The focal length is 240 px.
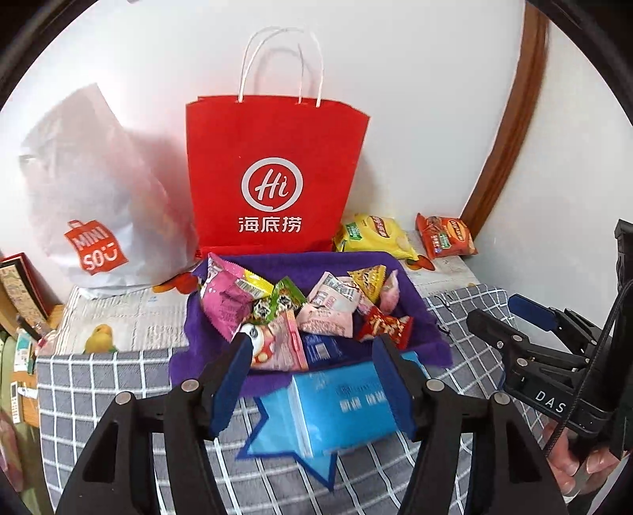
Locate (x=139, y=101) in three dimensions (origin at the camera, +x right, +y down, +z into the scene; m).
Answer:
(-0.264, -0.265, 0.227)

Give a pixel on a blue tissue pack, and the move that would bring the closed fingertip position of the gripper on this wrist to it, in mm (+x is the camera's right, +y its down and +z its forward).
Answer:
[336, 408], offset (24, 93, 78)

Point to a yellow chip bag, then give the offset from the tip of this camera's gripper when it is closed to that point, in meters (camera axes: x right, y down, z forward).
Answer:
(376, 234), offset (0.128, -0.116, 0.337)

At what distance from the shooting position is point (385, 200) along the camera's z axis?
0.514m

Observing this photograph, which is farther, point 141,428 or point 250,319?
point 250,319

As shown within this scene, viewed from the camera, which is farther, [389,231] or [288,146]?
[389,231]

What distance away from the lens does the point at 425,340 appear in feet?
1.048

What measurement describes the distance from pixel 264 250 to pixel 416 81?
0.425m

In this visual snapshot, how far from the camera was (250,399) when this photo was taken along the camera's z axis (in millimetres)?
251

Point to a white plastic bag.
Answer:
(95, 190)

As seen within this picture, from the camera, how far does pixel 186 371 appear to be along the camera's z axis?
22.6 cm

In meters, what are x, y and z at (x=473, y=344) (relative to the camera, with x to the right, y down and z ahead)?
(0.289, 0.123, 0.354)

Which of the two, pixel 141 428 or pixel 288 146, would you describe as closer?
pixel 141 428

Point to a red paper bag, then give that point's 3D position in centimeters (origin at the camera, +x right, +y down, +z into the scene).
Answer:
(273, 170), at (-5.0, -13.6, 29.4)

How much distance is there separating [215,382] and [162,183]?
1.290 feet

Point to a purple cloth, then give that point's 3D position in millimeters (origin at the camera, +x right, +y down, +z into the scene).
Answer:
(419,333), at (163, 87, 336)

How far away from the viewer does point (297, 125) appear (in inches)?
9.99

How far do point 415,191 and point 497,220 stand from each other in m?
0.276

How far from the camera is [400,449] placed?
226mm

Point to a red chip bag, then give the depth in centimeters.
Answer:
[445,236], 52.9 centimeters

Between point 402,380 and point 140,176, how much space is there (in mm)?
349

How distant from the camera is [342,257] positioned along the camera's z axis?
0.419 meters

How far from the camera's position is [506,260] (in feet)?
1.665
